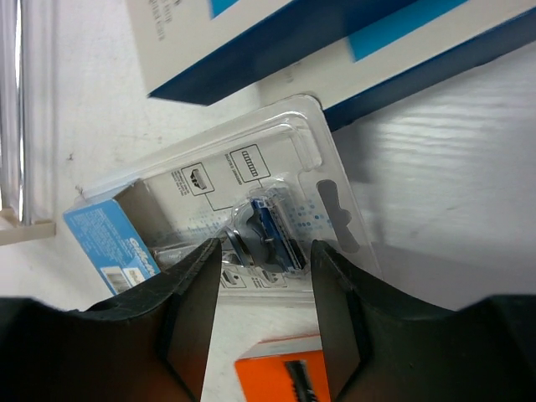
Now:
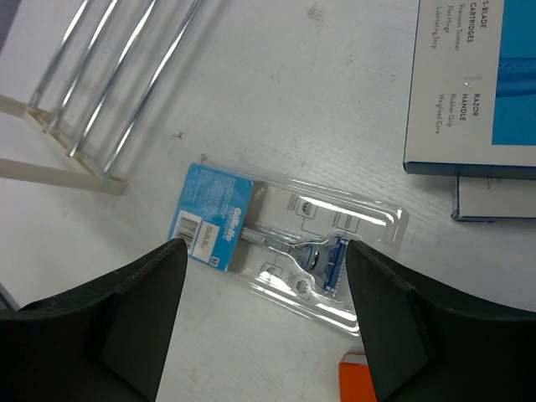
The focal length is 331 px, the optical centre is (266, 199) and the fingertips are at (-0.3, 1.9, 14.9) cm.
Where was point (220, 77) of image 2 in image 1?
[77, 80]
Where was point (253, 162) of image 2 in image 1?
[126, 156]
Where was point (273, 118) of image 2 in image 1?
[124, 101]
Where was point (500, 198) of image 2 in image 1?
[314, 84]
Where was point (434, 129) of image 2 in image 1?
[160, 33]
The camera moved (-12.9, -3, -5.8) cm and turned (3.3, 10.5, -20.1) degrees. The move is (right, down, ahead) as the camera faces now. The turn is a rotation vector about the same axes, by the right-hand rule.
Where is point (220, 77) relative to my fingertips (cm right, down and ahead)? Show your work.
In image 1: (77, 80)
Lens distortion: small
Without the rotation = (77, 80) rotated by (-3.3, -10.5, 20.1) degrees = (52, 15)
Shift in x = 52 - 220 = -168 px
Pixels from centre = 52 - 266 = -214 px
Depth = (focal length * move right - pixels from centre * move ahead) / shift = (331 * (-12.9) - (-214) * (-5.8)) / (-168) = (-4269.9 - 1241.2) / (-168) = -5511.1 / (-168) = 32.8 cm
Right of the camera = (x - centre x) * depth / focal length = (220 - 266) * 32.8 / 331 = -4.6 cm
Down from the camera = (y - centre y) * depth / focal length = (77 - 199) * 32.8 / 331 = -12.1 cm
From the fingertips = (right, down, depth) - fingertips = (-4.6, -12.1, 32.8) - (-0.3, 1.9, 14.9) = (-4.3, -14.0, 17.9) cm
If I closed now, would that point be between the fingertips? no
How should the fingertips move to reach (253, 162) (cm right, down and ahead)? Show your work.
In image 1: (126, 156)
Lens distortion: small
Without the rotation = (126, 156) rotated by (-3.3, -10.5, 20.1) degrees = (74, 111)
Shift in x = 74 - 253 = -179 px
Pixels from centre = 74 - 266 = -192 px
Depth = (focal length * move right - pixels from centre * move ahead) / shift = (331 * (-12.9) - (-192) * (-5.8)) / (-179) = (-4269.9 - 1113.6) / (-179) = -5383.5 / (-179) = 30.1 cm
Right of the camera = (x - centre x) * depth / focal length = (253 - 266) * 30.1 / 331 = -1.2 cm
Down from the camera = (y - centre y) * depth / focal length = (162 - 199) * 30.1 / 331 = -3.4 cm
From the fingertips = (right, down, depth) - fingertips = (-1.2, -3.4, 30.1) - (-0.3, 1.9, 14.9) = (-0.9, -5.3, 15.2) cm
If I closed now, would that point be between the fingertips? no
